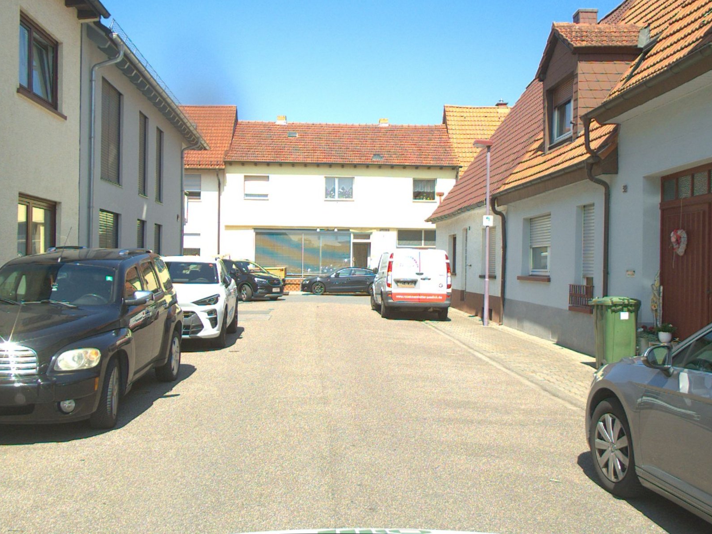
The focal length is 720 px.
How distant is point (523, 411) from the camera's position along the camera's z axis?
306 inches

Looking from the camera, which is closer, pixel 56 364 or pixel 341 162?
pixel 56 364

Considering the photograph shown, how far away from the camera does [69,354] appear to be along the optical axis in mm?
6086

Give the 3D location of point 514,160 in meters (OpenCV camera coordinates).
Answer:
(4.34, -2.77, 19.83)

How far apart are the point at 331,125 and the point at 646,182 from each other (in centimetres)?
3277

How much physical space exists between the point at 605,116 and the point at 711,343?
25.7 feet

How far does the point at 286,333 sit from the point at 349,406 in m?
7.90

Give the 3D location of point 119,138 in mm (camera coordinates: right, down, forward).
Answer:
(-5921, -3064, 17816)

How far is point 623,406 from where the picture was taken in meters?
5.00

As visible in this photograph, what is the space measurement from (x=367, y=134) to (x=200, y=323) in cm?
3070

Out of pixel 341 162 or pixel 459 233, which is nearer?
pixel 459 233

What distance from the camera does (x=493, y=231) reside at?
815 inches

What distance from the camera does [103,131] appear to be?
16362 mm

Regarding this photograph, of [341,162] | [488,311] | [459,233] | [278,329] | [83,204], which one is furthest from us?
[341,162]

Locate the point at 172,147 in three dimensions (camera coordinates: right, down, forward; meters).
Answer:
(-6.26, -3.88, 24.38)

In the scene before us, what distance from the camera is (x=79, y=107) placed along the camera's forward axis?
14375 millimetres

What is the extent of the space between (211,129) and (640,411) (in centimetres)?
3796

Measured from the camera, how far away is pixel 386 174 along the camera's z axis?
3837cm

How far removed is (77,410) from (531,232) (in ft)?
42.8

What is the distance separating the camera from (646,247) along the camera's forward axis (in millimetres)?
11018

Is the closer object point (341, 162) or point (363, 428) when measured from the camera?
point (363, 428)

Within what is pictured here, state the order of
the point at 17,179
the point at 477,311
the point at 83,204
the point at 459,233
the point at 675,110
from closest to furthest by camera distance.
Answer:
1. the point at 675,110
2. the point at 17,179
3. the point at 83,204
4. the point at 477,311
5. the point at 459,233

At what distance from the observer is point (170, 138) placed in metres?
24.0
